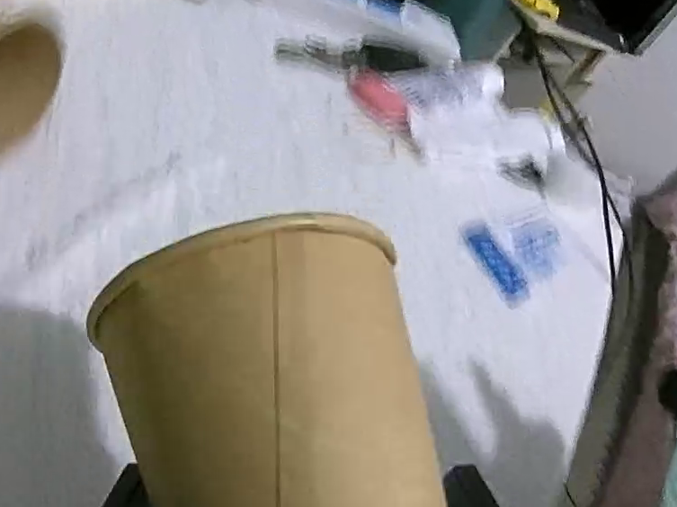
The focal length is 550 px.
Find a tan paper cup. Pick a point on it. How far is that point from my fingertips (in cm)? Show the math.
Where the fingertips would meet: at (296, 475), depth ≈ 13.1 cm
Tan paper cup: at (256, 345), depth ≈ 8.8 cm
Ahead = object depth − fingertip depth = 8.8 − 13.1 = -4.3 cm
Right of the fingertips ≈ -0.6 cm
Down from the fingertips ≈ -3.3 cm
Distance = √(ahead² + right² + down²) = √((-4.3)² + (-0.6)² + (-3.3)²) = 5.5 cm
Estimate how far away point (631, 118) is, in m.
1.608
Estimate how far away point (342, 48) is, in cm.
40.6
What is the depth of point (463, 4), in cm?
82.5
